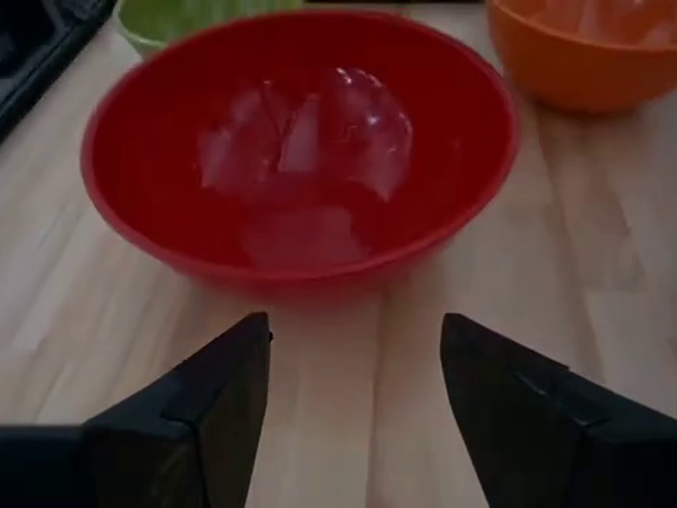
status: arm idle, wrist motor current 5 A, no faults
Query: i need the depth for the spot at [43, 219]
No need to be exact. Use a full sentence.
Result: The range from the camera to the spot at [43, 219] is 15 in.
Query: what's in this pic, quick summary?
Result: A wrist-camera view of a large red bowl on a pale wooden surface, with orange and green bowls partly visible behind it and black gripper fingers in front.
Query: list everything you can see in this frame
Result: A red bowl, an orange bowl, part of a green bowl, a pale wooden surface, a dark object at the top left, and two black gripper fingers.
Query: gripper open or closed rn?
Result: The gripper is open, with a clear gap between its fingers.
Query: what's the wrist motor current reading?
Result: The wrist motor current is 5 A.
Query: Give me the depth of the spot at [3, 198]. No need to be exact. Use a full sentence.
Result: The spot at [3, 198] appears at a camera distance of 16 in.
